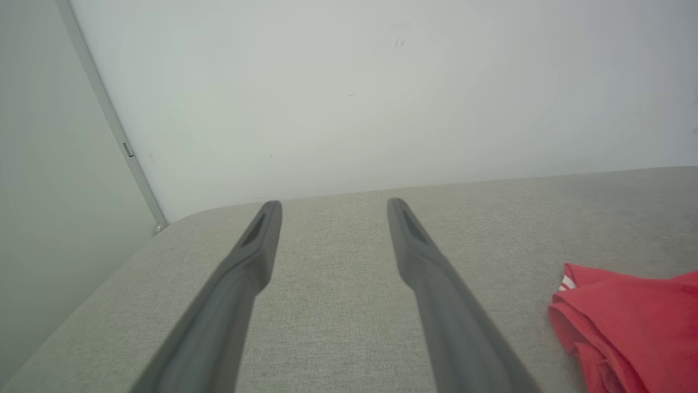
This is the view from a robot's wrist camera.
So is the garment at (632,321) further from the camera than 0.39 metres, would you say? no
Which is at less depth: the surface at (106,327) or the surface at (288,358)? the surface at (288,358)
how far apart the garment at (632,321) and the surface at (341,204) ~0.365 metres
Compared with the surface at (341,204), is the surface at (306,371) farther from the camera? no
For this image, determine the depth of the surface at (320,353). ~0.224 metres
What distance separates the surface at (566,362) from the camera? ~0.195 metres
Please compute the straight-line distance between the surface at (368,72) and the surface at (288,358). ~0.536 metres
